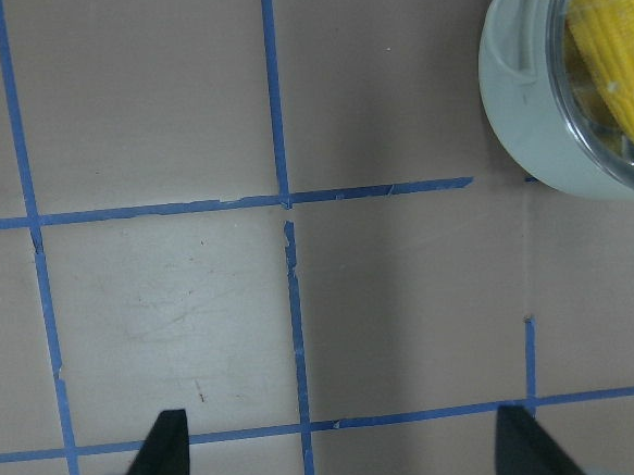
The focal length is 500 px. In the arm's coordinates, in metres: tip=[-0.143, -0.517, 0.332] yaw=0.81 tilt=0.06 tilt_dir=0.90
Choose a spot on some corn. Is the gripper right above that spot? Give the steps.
Corn: at (604, 14)
Spot straight below the gripper: (292, 260)
Gap right in the image ~ 0.239 m
Gap up in the image ~ 0.200 m
Image right, in the arm's axes = (cos(yaw), sin(yaw)) = (cos(0.81), sin(0.81)) = (0.689, 0.724)
Image up, in the arm's axes = (-sin(yaw), cos(yaw)) = (-0.724, 0.689)
Move = gap right * image right + gap up * image up = 0.239 * (0.689, 0.724) + 0.200 * (-0.724, 0.689) = (0.020, 0.311) m
Goal = tip + move = (-0.143, -0.517) + (0.020, 0.311) = (-0.123, -0.206) m
Distance to move = sqrt(0.020**2 + 0.311**2) = 0.312 m
Lined up (within 0.02 m)? 0.312 >= 0.02, so no
